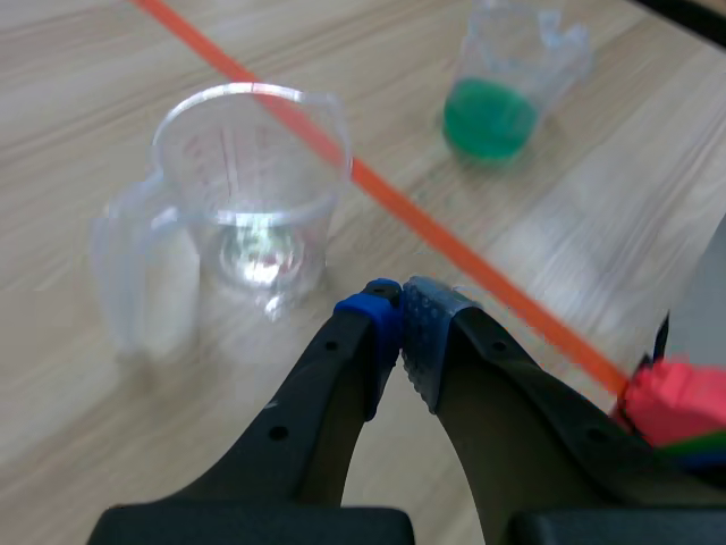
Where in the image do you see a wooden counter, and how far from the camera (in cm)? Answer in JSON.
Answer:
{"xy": [91, 68], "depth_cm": 35.3}

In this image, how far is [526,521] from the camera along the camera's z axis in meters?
0.045

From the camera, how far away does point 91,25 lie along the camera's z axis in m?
0.381

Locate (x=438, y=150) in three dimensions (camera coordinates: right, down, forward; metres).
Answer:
(0.059, -0.107, 0.364)

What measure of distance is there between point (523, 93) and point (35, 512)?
0.372m

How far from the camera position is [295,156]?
0.928 feet

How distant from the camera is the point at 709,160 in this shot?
1.392 feet

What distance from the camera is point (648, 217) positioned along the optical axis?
14.32 inches

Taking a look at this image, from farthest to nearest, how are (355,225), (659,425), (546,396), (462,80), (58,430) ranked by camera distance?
1. (462,80)
2. (355,225)
3. (659,425)
4. (58,430)
5. (546,396)

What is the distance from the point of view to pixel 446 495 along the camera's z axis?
225mm

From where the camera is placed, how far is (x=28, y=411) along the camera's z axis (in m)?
0.214

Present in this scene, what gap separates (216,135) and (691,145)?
445 mm

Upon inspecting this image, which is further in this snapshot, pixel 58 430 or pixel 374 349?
pixel 58 430

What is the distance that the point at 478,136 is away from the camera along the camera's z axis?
1.148ft

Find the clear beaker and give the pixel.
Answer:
[255, 170]

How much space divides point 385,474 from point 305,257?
0.407 feet

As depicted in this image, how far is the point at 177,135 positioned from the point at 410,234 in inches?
6.24

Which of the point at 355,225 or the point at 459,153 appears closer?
the point at 355,225

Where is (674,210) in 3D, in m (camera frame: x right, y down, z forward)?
(0.261, -0.060, 0.375)
